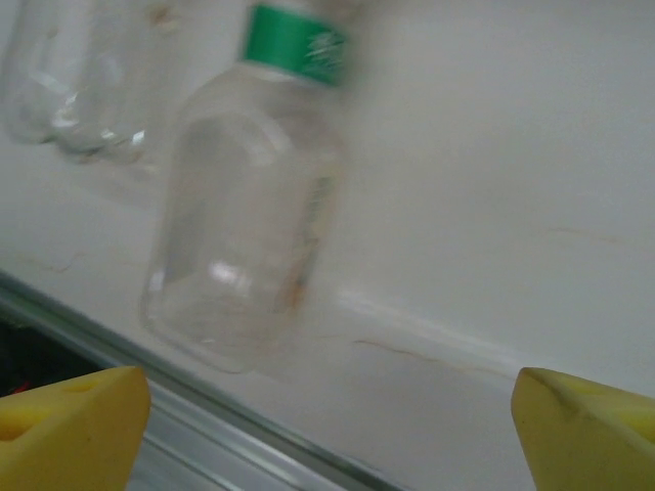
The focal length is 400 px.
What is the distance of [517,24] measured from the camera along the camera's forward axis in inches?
5.74

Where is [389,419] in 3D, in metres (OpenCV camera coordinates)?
(0.031, 0.084, 0.194)

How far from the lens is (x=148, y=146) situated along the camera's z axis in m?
0.216

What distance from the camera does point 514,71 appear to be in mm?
149

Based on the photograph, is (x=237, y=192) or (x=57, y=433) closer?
(x=57, y=433)

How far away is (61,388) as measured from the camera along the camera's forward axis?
79mm

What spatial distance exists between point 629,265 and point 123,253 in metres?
0.249

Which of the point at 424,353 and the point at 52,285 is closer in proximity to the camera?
the point at 424,353

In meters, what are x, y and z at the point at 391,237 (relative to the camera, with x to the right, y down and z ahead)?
(0.029, -0.003, 0.177)

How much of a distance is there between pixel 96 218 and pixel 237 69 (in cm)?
15.5

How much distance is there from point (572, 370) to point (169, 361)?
0.690 feet

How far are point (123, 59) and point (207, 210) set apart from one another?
0.127 meters

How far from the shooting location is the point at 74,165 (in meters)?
0.239

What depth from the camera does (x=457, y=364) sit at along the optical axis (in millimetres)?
177

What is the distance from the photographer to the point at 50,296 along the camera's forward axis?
269 millimetres

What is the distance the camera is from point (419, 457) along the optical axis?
0.630ft

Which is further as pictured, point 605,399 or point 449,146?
point 449,146
